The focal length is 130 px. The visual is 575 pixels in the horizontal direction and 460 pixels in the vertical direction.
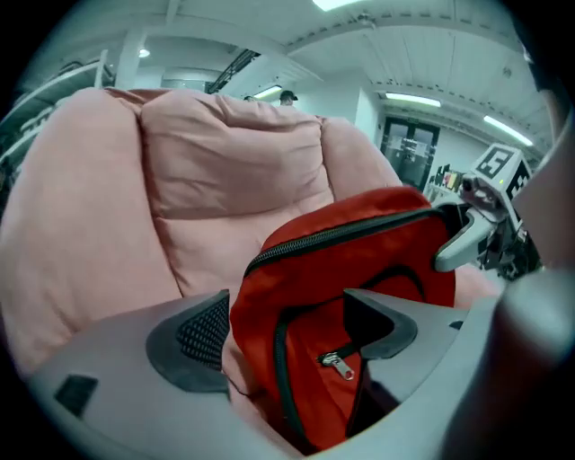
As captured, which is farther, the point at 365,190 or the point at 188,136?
the point at 365,190

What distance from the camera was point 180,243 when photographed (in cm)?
14.4

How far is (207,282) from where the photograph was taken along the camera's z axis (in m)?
0.152

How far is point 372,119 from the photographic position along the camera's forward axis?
8.985 feet

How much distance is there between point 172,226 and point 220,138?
131 mm

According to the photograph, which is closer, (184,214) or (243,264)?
(184,214)

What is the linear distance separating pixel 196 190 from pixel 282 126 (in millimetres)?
183

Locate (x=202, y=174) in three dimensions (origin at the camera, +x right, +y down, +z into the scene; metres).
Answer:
(-0.109, -0.069, 0.151)

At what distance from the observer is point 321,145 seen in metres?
0.317

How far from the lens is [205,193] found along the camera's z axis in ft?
0.523

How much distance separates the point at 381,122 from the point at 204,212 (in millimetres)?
5506

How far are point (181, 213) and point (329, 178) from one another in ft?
1.047

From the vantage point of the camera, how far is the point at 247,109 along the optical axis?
0.569 feet

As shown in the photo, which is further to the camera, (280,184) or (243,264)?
(280,184)

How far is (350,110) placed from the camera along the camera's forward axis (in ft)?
7.382

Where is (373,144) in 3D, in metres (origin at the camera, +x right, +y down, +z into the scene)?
(0.244, -0.240, 0.314)

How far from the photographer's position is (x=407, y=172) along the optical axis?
3584 millimetres

